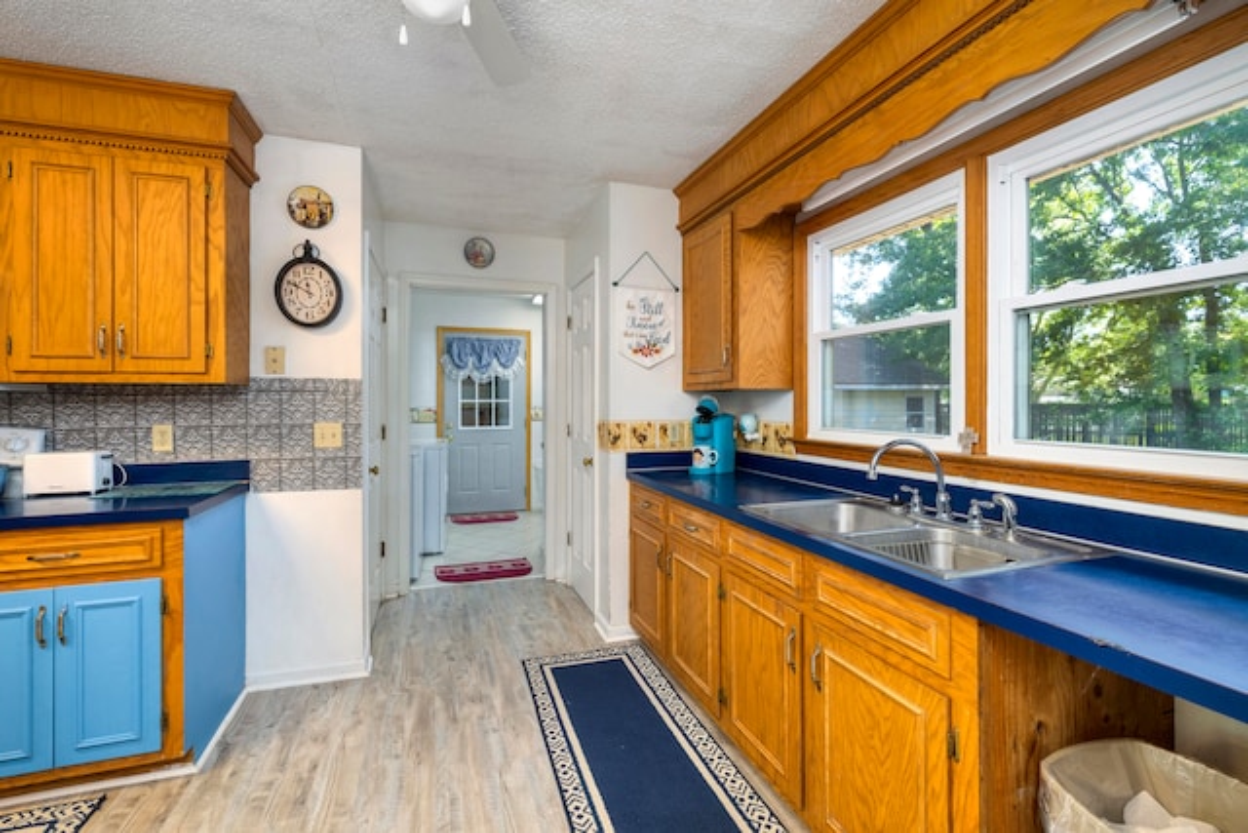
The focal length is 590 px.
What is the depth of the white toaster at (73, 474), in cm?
209.6
